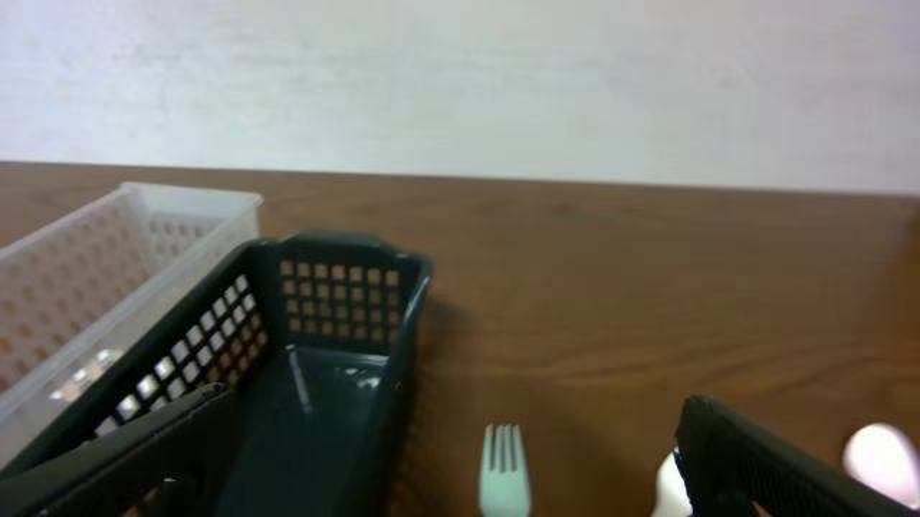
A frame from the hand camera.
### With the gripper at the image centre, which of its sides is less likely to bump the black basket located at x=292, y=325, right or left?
Right.

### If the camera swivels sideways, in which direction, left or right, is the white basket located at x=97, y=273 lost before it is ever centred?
Right.

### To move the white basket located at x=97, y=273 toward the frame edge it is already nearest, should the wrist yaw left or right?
Right.

